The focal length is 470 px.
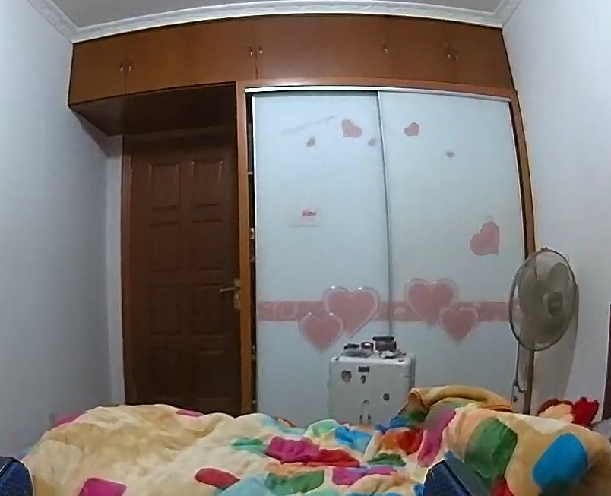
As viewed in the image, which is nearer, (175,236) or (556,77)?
(556,77)

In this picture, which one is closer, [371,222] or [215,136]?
[371,222]

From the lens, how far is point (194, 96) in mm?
2569

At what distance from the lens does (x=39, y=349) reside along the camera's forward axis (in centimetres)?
203.1

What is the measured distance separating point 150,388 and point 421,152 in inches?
87.40

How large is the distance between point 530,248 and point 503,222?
0.671ft

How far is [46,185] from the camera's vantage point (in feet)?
7.238

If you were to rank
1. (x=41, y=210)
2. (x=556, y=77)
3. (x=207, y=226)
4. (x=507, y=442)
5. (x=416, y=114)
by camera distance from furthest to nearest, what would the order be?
(x=207, y=226)
(x=416, y=114)
(x=41, y=210)
(x=556, y=77)
(x=507, y=442)

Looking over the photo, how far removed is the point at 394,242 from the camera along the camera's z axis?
2.369 meters

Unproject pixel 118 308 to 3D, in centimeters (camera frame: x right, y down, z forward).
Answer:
(-123.6, 38.0, 293.8)

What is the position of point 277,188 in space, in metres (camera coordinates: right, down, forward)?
(-0.142, -0.308, 2.427)

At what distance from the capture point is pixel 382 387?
191.0cm

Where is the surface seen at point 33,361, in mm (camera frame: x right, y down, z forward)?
(-1314, 521, 1955)

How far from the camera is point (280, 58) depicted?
2456mm

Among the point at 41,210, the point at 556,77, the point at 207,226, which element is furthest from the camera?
the point at 207,226

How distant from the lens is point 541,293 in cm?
179.9

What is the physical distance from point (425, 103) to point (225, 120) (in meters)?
1.265

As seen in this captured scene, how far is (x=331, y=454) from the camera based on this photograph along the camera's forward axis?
3.716ft

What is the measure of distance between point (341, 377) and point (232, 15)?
2038mm

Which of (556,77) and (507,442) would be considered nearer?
(507,442)

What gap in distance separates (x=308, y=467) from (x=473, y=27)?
2584mm

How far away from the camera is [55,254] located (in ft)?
7.459

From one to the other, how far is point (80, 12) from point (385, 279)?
2.270 m
